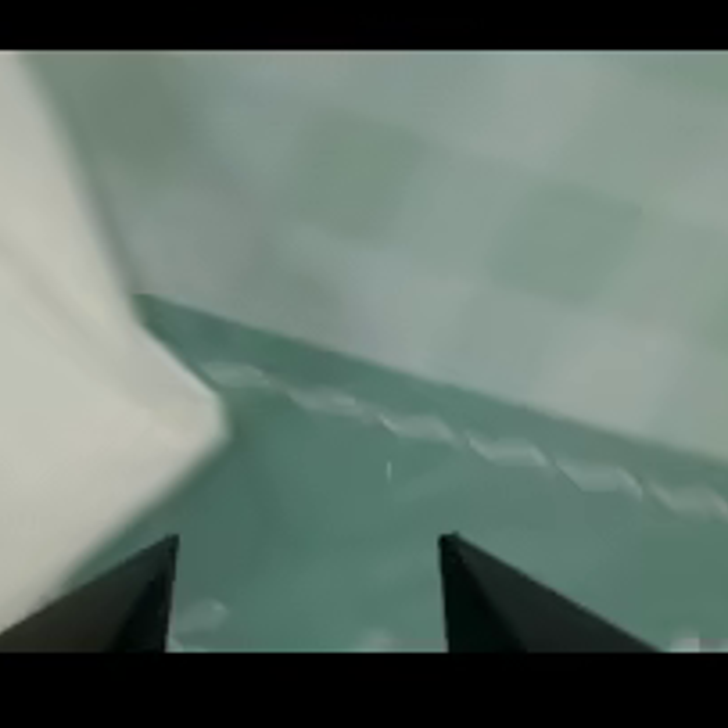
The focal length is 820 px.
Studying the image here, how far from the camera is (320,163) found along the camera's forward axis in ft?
0.918

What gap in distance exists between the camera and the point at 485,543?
315mm

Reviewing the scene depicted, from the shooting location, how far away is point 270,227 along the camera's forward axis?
0.285 meters

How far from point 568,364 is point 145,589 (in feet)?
0.606

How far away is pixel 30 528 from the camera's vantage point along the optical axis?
1.009 ft

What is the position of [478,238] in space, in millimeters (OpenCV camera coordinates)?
(39, -43, 286)

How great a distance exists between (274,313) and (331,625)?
5.02 inches

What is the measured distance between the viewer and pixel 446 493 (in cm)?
31.0

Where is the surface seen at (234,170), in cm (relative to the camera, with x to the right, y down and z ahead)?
(-4.4, -6.6, 28.0)

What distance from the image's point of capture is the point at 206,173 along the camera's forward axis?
0.280 meters

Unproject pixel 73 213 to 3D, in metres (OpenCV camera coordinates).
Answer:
(-0.102, -0.053, 0.283)

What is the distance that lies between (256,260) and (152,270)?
0.037 meters

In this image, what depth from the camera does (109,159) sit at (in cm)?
27.9

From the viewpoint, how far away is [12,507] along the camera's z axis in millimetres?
305

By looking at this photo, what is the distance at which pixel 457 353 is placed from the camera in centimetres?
29.6

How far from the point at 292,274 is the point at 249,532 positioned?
10.1cm

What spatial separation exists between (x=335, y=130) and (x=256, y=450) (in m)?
0.117

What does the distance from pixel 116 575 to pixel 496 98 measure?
0.196 m
